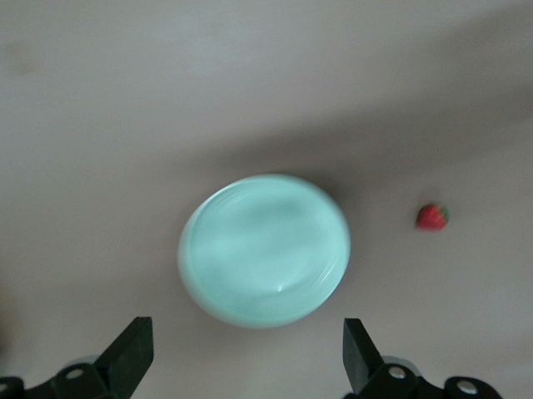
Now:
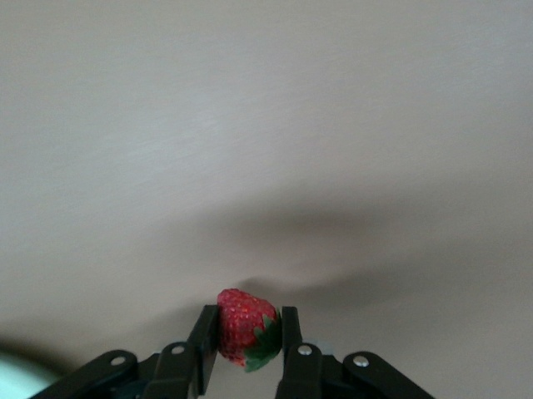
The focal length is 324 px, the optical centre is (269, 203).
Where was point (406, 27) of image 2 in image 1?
[517, 13]
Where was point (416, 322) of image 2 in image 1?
[483, 175]
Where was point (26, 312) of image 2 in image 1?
[294, 162]
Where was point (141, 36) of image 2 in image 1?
[377, 11]
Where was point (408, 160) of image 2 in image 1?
[498, 90]
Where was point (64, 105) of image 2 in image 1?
[330, 49]
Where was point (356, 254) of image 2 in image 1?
[462, 139]
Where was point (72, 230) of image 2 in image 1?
[323, 120]
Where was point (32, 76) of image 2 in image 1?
[316, 31]
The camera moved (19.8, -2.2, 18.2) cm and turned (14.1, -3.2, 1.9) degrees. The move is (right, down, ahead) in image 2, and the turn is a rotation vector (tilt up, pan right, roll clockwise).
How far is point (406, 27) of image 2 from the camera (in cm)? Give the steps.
Match in image 1: (517, 13)
Lens distortion: small
Without the rotation = (517, 13) rotated by (-14.1, 3.2, -1.9) degrees = (513, 95)
Parallax in x = 513 - 406 = 107 px
Pixels from centre = 513 - 269 = 244 px
Depth = (focal length * move right - pixels from centre * move ahead) / parallax = (324 * 19.8 - 244 * 18.2) / 107 = (6415.2 - 4440.8) / 107 = 1974.4 / 107 = 18.5 cm
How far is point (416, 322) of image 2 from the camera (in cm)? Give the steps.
Match in image 1: (483, 175)
Lens distortion: small
Without the rotation = (483, 175) rotated by (-14.1, 3.2, -1.9) degrees = (512, 248)
Parallax in x = 512 - 416 = 96 px
Pixels from centre = 512 - 269 = 243 px
Depth = (focal length * move right - pixels from centre * move ahead) / parallax = (324 * 19.8 - 243 * 18.2) / 96 = (6415.2 - 4422.6) / 96 = 1992.6 / 96 = 20.8 cm
